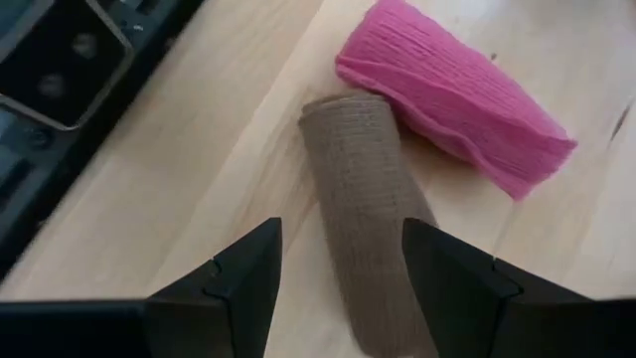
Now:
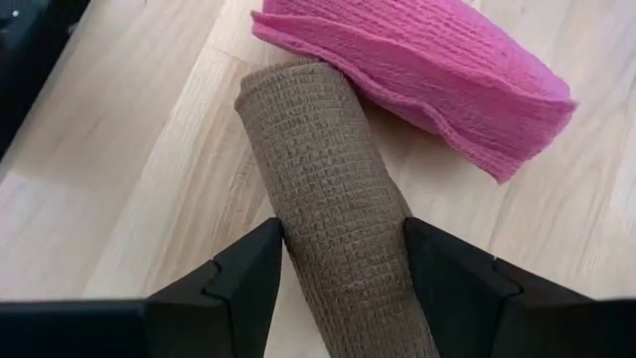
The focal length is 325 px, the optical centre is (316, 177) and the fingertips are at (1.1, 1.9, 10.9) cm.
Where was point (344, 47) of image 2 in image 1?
[408, 88]
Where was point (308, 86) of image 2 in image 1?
[361, 114]
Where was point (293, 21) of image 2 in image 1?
[370, 66]
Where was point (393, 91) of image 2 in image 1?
[440, 125]
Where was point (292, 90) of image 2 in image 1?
[347, 117]
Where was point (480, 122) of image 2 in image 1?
[505, 153]
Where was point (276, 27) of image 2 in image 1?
[355, 69]
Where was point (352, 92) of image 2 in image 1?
[394, 122]
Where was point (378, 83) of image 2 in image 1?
[430, 117]
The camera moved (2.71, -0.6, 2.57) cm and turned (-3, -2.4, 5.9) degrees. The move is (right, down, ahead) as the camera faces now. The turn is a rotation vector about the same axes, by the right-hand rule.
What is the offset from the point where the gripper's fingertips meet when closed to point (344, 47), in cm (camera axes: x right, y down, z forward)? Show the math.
Match in image 1: (408, 88)
Lens distortion: small
With the camera's turn undone = (408, 88) rotated by (3, 2.4, -5.9) degrees = (414, 58)
Disparity in x = 414 − 344 = 70 px
Pixels from centre = 414 − 316 = 98 px
Depth = (focal length × move right − pixels from centre × move ahead) ÷ disparity = (325 × 2.71 − 98 × 2.57) ÷ 70 = (880.75 − 251.86) ÷ 70 = 628.89 ÷ 70 = 9.0 cm
Right of the camera = (x − centre x) × depth ÷ focal length = (344 − 316) × 9.0 ÷ 325 = 0.8 cm
Down from the camera = (y − centre y) × depth ÷ focal length = (47 − 177) × 9.0 ÷ 325 = -3.6 cm
Offset = (right, down, depth) − fingertips = (0.8, -3.6, 9.0) − (1.1, 1.9, 10.9) = (-0.3, -5.5, -1.9) cm
Between the fingers? no
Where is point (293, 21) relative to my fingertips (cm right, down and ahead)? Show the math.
Match in image 1: (370, 66)
Lens distortion: small
With the camera's turn undone = (370, 66) rotated by (3, 2.4, -5.9) degrees = (372, 40)
Disparity in x = 372 − 293 = 79 px
Pixels from centre = 372 − 316 = 56 px
Depth = (focal length × move right − pixels from centre × move ahead) ÷ disparity = (325 × 2.71 − 56 × 2.57) ÷ 79 = (880.75 − 143.92) ÷ 79 = 736.83 ÷ 79 = 9.3 cm
Right of the camera = (x − centre x) × depth ÷ focal length = (293 − 316) × 9.3 ÷ 325 = -0.7 cm
Down from the camera = (y − centre y) × depth ÷ focal length = (21 − 177) × 9.3 ÷ 325 = -4.5 cm
Offset = (right, down, depth) − fingertips = (-0.7, -4.5, 9.3) − (1.1, 1.9, 10.9) = (-1.8, -6.4, -1.6) cm
Between the fingers? no
